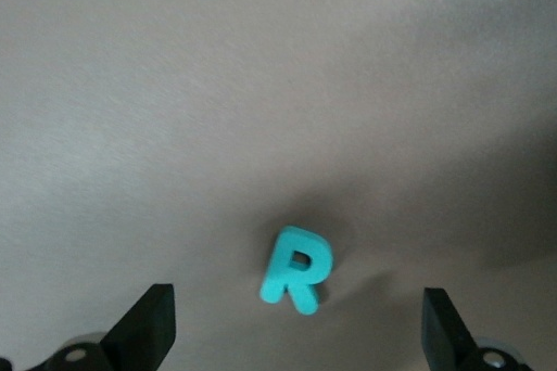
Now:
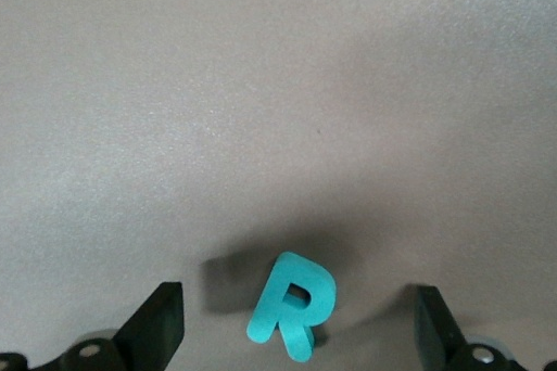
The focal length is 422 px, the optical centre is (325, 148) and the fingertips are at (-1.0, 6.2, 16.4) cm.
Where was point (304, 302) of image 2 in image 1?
[306, 265]
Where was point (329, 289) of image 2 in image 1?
[327, 253]
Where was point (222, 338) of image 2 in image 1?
[235, 297]
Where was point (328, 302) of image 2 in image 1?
[327, 263]
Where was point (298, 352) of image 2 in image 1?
[305, 307]
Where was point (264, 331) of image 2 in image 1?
[274, 293]
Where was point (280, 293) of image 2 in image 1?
[285, 260]
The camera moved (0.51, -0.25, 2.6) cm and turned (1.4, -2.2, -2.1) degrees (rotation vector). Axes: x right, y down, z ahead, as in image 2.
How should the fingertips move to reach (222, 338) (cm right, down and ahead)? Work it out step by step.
In image 1: (235, 297)
Lens distortion: small
Corrected for the turn = (235, 297) rotated by (-1.4, 2.2, 2.1) degrees = (246, 304)
Parallax in y = 304 − 338 = -34 px
Pixels from centre = 304 − 148 = 156 px
Depth = (focal length × move down − pixels from centre × move ahead) ÷ parallax = (422 × (-0.25) − 156 × 2.6) ÷ (-34) = (-105.5 − 405.6) ÷ (-34) = -511.1 ÷ (-34) = 15.0 cm
Right of the camera = (x − centre x) × depth ÷ focal length = (222 − 325) × 15.0 ÷ 422 = -3.7 cm
Down from the camera = (y − centre y) × depth ÷ focal length = (338 − 148) × 15.0 ÷ 422 = 6.8 cm
Offset = (right, down, depth) − fingertips = (-3.7, 6.8, 15.0) − (-1.0, 6.2, 16.4) = (-2.7, 0.6, -1.4) cm
Between the fingers? maybe
